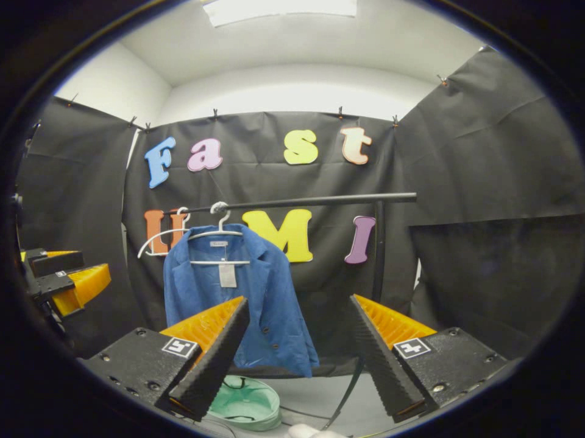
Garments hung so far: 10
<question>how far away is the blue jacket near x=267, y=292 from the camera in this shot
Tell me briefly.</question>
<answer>Around 19.3 inches.</answer>
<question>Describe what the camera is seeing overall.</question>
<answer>A blue jacket hangs on a white hanger from a dark metal rail, with a black fabric backdrop behind it carrying large colourful letters. Two black and orange gripper fingers reach in from the bottom, and another orange and black gripper shows at the left edge. A green basket sits on the floor below the jacket.</answer>
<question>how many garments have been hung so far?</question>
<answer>10 garments</answer>
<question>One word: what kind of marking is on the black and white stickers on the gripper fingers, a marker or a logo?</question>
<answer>Marker</answer>
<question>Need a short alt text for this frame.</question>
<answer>Gripper facing a blue jacket on a rail</answer>
